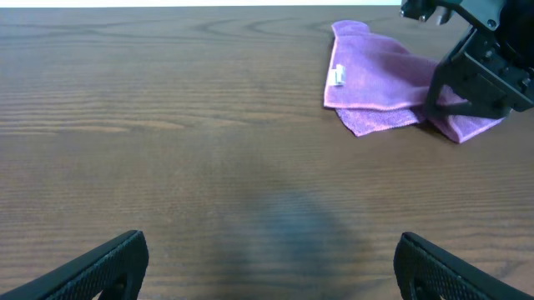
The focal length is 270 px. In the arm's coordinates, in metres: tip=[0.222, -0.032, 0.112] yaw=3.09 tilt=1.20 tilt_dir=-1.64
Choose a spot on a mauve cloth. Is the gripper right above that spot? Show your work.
Mauve cloth: at (377, 102)
Spot straight below the gripper: below the picture
Offset right in the picture ≈ 0.140 m
Offset up in the picture ≈ 0.236 m
Picture right, in the arm's axes = (cos(yaw), sin(yaw)) = (cos(3.09), sin(3.09)) = (-0.999, 0.052)
Picture up, in the arm's axes = (-sin(yaw), cos(yaw)) = (-0.052, -0.999)
Move = offset right * picture right + offset up * picture up = 0.140 * (-0.999, 0.052) + 0.236 * (-0.052, -0.999) = (-0.152, -0.228) m
New position = tip + move = (0.222, -0.032) + (-0.152, -0.228) = (0.070, -0.260) m
Distance to move = sqrt((-0.152)^2 + (-0.228)^2) = 0.274 m
Lined up (within 0.02 m)? 0.274 >= 0.02, so no
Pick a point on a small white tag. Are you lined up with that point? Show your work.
Small white tag: at (336, 74)
Spot straight below the gripper: below the picture
Offset right in the picture ≈ 0.097 m
Offset up in the picture ≈ 0.292 m
Picture right, in the arm's axes = (cos(yaw), sin(yaw)) = (cos(3.09), sin(3.09)) = (-0.999, 0.052)
Picture up, in the arm's axes = (-sin(yaw), cos(yaw)) = (-0.052, -0.999)
Move = offset right * picture right + offset up * picture up = 0.097 * (-0.999, 0.052) + 0.292 * (-0.052, -0.999) = (-0.112, -0.287) m
New position = tip + move = (0.222, -0.032) + (-0.112, -0.287) = (0.110, -0.319) m
Distance to move = sqrt((-0.112)^2 + (-0.287)^2) = 0.308 m
Lined up (within 0.02 m)? 0.308 >= 0.02, so no
